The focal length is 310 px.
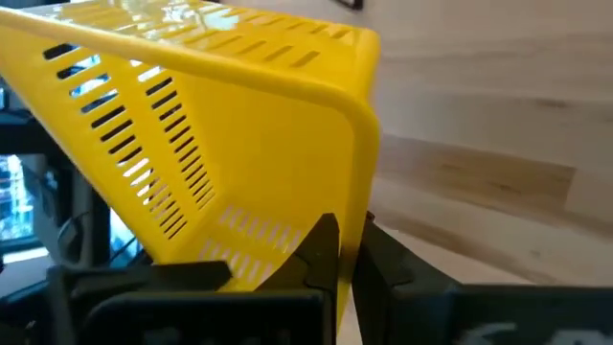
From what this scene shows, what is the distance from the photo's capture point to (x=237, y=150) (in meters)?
0.193

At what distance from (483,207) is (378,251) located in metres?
0.210

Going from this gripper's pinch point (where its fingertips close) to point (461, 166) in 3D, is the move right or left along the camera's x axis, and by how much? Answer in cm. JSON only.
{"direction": "right", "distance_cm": 11.5}

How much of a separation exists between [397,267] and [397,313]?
1.2 cm

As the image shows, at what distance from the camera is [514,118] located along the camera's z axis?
0.231 meters

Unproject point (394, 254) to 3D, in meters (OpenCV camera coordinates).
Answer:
(0.020, 0.019, 0.074)

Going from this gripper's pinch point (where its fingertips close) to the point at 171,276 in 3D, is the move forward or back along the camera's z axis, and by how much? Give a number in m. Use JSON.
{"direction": "forward", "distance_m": 0.050}

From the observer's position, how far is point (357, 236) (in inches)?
3.29

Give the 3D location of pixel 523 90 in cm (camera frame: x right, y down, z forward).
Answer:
(15.7, -6.2, 22.7)

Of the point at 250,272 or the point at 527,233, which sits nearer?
the point at 250,272

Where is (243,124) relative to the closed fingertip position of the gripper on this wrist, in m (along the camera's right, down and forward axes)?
(-0.049, -0.048, 0.071)

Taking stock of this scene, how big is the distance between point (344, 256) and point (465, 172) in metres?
0.206

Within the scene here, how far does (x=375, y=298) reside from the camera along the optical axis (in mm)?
70

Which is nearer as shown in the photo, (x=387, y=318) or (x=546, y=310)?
(x=546, y=310)

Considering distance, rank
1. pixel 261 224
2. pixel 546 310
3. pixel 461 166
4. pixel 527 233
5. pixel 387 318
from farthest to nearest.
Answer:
pixel 461 166 > pixel 527 233 > pixel 261 224 > pixel 387 318 > pixel 546 310

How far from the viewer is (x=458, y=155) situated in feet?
0.847

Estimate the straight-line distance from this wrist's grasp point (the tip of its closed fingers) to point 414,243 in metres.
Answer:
0.201

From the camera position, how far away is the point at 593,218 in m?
0.206

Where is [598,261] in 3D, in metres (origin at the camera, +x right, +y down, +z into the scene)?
(0.191, 0.058, 0.205)

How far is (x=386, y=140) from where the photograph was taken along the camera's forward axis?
0.984 ft

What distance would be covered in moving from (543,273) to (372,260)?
22.4 cm

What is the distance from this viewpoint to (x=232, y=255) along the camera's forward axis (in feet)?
0.625

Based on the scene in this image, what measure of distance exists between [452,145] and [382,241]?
0.685 ft

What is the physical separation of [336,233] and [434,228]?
0.213 meters

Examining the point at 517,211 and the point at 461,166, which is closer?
the point at 517,211

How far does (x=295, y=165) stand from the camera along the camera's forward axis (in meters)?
0.180

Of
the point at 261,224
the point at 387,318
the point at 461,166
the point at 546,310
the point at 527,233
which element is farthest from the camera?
the point at 461,166
